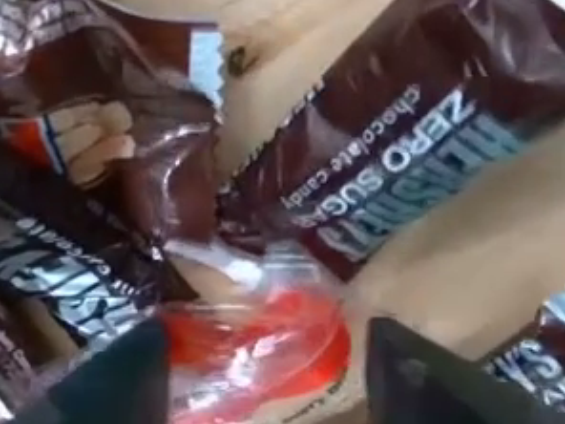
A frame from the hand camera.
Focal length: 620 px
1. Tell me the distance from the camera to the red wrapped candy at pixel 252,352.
10.3 centimetres
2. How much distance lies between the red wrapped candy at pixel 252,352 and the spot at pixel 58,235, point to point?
3.7 centimetres
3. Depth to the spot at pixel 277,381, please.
10.6 centimetres
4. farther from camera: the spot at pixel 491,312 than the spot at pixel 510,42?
Yes
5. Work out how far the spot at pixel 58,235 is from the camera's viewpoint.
8.9 centimetres
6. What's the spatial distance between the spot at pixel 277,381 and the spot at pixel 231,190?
3.5 centimetres
